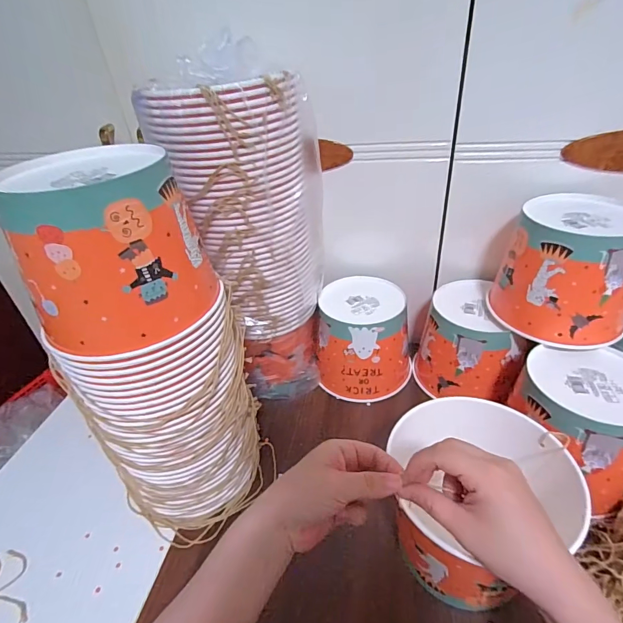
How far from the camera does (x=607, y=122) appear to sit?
0.691 m

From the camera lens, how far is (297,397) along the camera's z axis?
2.026 feet

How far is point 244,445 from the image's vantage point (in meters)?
0.468

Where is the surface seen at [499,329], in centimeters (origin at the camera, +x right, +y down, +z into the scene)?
(24.8, 2.4, 51.4)

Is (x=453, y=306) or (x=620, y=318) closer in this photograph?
(x=620, y=318)

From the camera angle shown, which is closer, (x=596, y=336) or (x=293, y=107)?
(x=293, y=107)

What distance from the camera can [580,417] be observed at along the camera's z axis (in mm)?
394

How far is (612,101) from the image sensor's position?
0.676 metres

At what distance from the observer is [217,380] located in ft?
1.273

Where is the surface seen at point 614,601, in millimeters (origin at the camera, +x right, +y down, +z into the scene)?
(288, 276, 370)

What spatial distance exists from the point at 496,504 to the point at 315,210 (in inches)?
14.37

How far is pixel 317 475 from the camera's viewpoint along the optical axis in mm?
303

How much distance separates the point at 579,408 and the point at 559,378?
0.047 meters

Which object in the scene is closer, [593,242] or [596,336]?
[593,242]

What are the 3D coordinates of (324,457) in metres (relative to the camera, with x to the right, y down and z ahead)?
(0.010, 0.117, 0.314)

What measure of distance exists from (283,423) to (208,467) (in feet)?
0.558

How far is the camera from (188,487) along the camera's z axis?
1.431ft

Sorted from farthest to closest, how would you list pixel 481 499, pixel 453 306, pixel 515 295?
pixel 453 306 → pixel 515 295 → pixel 481 499

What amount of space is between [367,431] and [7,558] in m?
0.450

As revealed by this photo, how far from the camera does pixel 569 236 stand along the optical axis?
1.364 ft

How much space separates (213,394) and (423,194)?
1.539 ft

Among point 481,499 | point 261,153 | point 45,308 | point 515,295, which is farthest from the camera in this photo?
point 515,295

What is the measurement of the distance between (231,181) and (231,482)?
0.347 m
